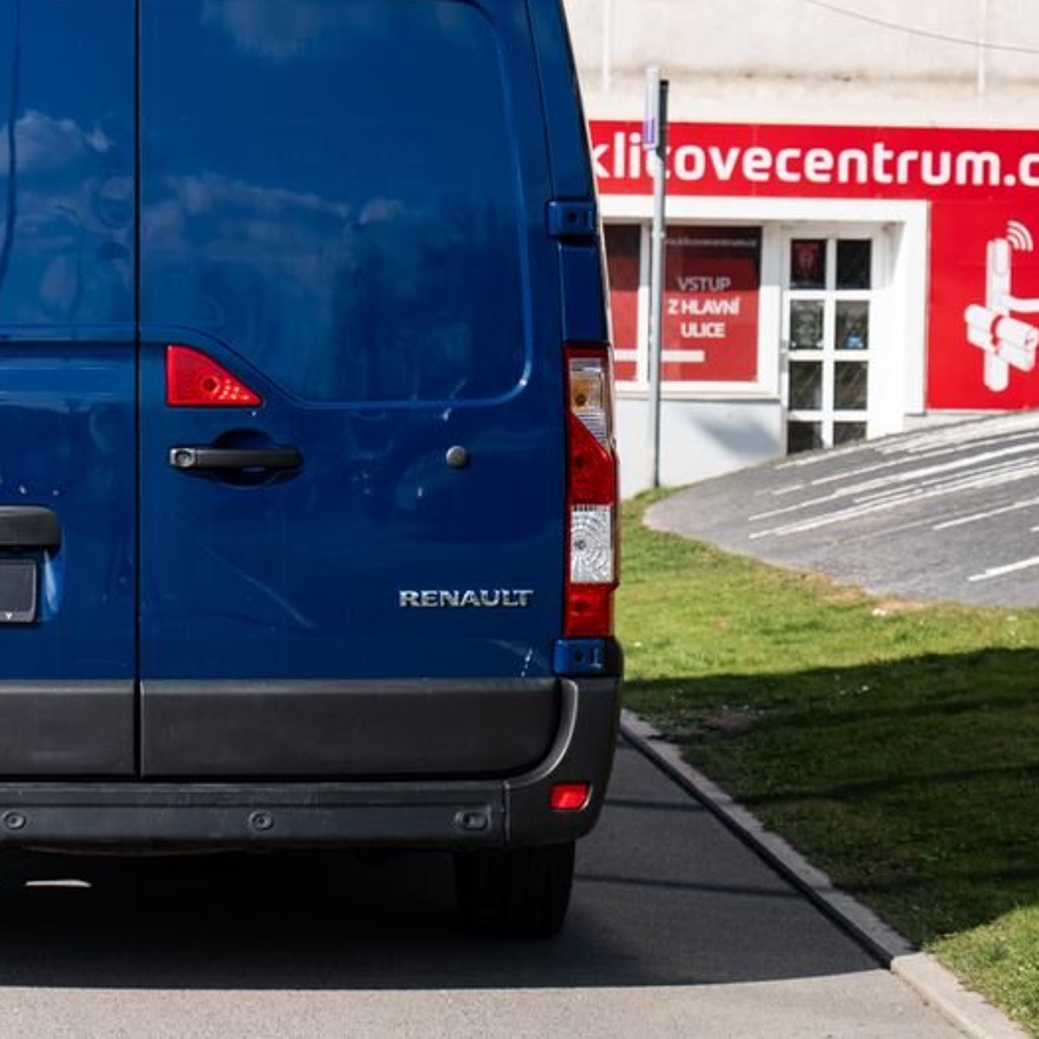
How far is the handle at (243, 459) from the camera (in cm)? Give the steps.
Edge pixels: (168, 459), (300, 459)
Real size ≈ 27.5 cm
Size in pixels = 300 - 168 = 132 px
Focal length ≈ 3370 px
Depth = focal length × real size / size in pixels = 3370 × 27.5 / 132 = 702.1 cm
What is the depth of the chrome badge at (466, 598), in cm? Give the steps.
Edge pixels: (398, 598), (533, 598)
Real size ≈ 28.3 cm
Size in pixels = 533 - 398 = 135 px
Depth = focal length × real size / size in pixels = 3370 × 28.3 / 135 = 706.5 cm
